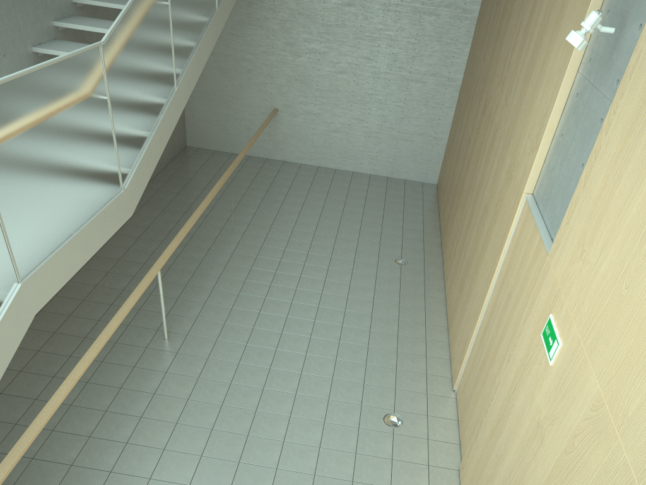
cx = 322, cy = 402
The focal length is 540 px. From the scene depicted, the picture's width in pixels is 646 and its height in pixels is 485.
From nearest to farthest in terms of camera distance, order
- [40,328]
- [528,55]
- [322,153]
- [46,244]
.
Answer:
[46,244]
[528,55]
[40,328]
[322,153]

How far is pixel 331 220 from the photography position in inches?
324

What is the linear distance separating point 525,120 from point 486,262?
45.9 inches

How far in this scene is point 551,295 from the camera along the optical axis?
10.4ft

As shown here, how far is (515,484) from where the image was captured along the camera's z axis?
128 inches

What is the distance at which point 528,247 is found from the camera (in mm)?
3858

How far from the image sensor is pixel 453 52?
849cm

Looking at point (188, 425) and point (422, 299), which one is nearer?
point (188, 425)

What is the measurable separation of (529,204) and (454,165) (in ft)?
15.0

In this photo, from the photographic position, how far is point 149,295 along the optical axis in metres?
6.22

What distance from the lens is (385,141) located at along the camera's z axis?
9486 millimetres

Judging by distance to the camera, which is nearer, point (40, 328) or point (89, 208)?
point (89, 208)

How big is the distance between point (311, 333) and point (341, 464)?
1916 mm

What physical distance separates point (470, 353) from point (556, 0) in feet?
9.25

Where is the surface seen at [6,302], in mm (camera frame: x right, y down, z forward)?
(-1853, -587, 3140)

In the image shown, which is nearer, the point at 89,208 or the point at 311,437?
the point at 89,208

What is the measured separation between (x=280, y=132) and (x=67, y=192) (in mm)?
7010

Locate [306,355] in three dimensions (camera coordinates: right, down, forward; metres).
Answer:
(-0.17, -0.50, 5.68)

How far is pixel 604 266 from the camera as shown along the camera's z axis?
2551 mm

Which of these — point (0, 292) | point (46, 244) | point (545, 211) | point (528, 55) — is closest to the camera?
point (0, 292)

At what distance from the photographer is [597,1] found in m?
3.32

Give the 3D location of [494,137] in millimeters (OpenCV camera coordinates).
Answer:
(1766, -2737, 5525)

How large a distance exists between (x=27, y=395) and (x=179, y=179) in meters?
5.35
